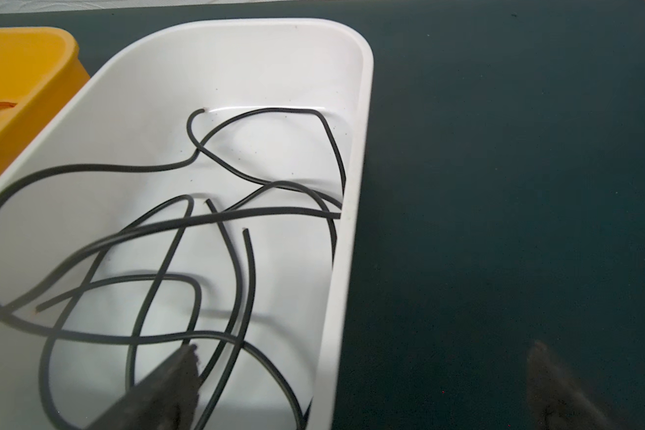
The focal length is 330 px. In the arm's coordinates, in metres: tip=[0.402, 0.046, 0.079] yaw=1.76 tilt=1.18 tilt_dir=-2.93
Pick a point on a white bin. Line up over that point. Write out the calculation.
White bin: at (226, 67)
Where the gripper would land: (368, 401)
Offset right in the picture ≈ -0.096 m
Offset up in the picture ≈ 0.186 m
Picture right, in the arm's axes = (cos(yaw), sin(yaw)) = (cos(1.76), sin(1.76)) = (-0.188, 0.982)
Picture up, in the arm's axes = (-sin(yaw), cos(yaw)) = (-0.982, -0.188)
Move = offset right × picture right + offset up × picture up = -0.096 × (-0.188, 0.982) + 0.186 × (-0.982, -0.188) = (-0.165, -0.129) m
Target = tip + move = (0.402, 0.046) + (-0.165, -0.129) = (0.237, -0.083) m
Length of the move = √((-0.165)² + (-0.129)²) = 0.209 m
Lined up to begin with (within 0.02 m)? 0.209 ≥ 0.02, so no
